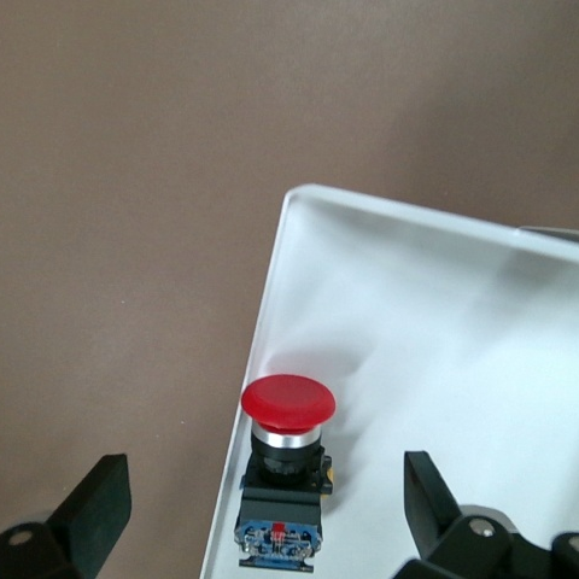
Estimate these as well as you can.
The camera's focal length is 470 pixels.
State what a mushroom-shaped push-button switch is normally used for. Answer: Stopping a machine, often in an emergency.
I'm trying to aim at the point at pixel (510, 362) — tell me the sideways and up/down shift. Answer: 10.6 centimeters to the right and 2.3 centimeters up
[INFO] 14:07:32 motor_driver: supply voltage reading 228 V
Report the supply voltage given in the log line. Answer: The logged supply voltage is 228 V.
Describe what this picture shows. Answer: A push-button switch with a red mushroom-shaped cap sits in a white tray on a brown surface, with two black gripper fingers at the bottom of the view.
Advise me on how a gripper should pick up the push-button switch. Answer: Grip it gently by the sides of its body, without pressing down on the cap.
